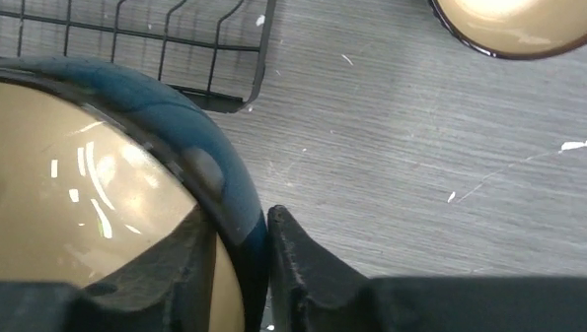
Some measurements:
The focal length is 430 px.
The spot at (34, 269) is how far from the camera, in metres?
Seen from the camera, the spot at (34, 269) lies at a depth of 0.155 metres.
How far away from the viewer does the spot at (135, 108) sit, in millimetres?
In this image, the depth of the spot at (135, 108) is roughly 99 millimetres.
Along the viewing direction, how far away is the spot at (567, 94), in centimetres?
The distance from the camera to the spot at (567, 94) is 29.7 centimetres.
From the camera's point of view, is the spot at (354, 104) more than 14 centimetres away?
yes
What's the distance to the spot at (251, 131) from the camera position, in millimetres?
Seen from the camera, the spot at (251, 131) lies at a depth of 315 millimetres.
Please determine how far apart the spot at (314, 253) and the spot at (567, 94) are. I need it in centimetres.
The distance from the spot at (314, 253) to the spot at (567, 94) is 27.3 centimetres.
